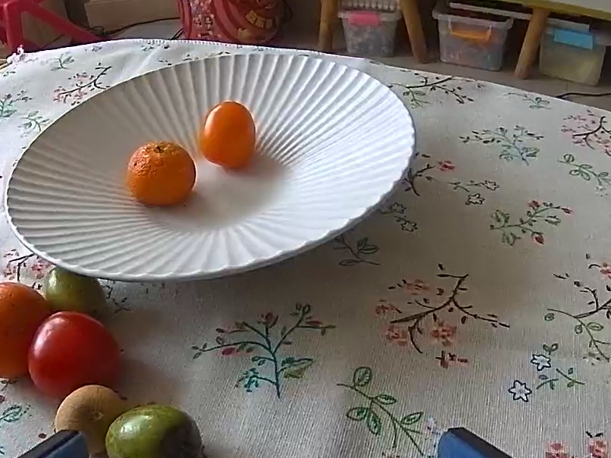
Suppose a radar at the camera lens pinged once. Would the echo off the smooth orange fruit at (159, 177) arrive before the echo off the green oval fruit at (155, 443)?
no

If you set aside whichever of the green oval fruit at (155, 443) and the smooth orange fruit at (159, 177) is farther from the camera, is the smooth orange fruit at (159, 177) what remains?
no

